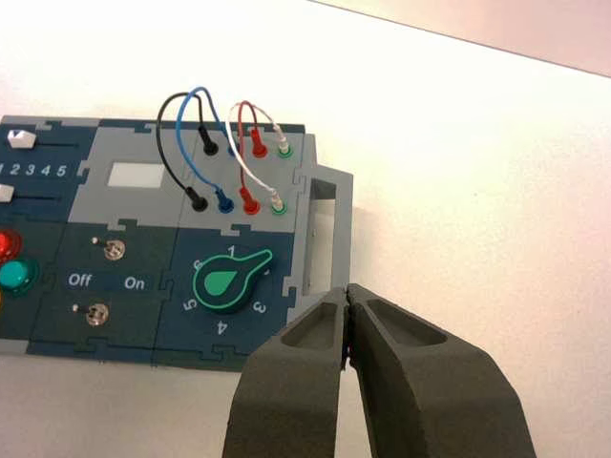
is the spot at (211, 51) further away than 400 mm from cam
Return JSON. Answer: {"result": true}
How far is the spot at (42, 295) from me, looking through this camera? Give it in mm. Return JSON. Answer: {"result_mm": 337}
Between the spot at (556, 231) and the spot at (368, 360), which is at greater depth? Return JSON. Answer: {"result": "spot at (556, 231)"}
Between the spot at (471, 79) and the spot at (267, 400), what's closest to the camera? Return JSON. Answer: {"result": "spot at (267, 400)"}
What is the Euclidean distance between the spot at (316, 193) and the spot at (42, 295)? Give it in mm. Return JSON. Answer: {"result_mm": 244}
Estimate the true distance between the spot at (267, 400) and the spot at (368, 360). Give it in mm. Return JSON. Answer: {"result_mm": 47}
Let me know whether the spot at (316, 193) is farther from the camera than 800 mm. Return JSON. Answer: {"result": false}
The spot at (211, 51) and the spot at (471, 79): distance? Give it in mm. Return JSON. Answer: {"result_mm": 339}
